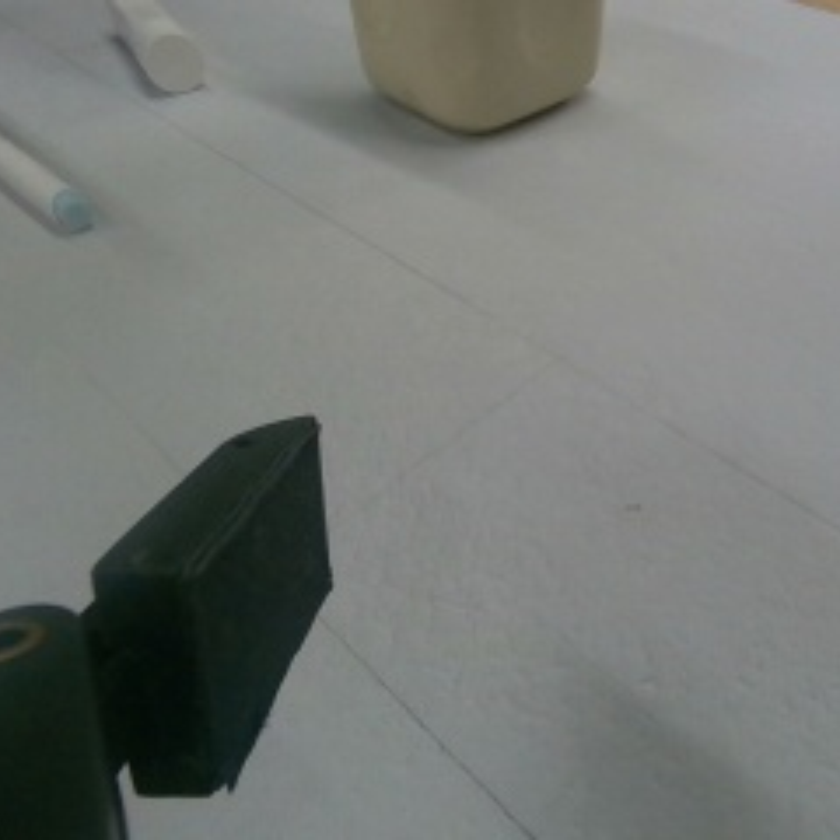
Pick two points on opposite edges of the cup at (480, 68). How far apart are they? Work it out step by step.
Actual span ≈ 9.3 cm
Edge pixels: (365, 68), (596, 68)
Span in the image = 596 - 365 = 231 px
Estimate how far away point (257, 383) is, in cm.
20.3
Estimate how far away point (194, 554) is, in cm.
6.6
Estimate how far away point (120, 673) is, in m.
0.07
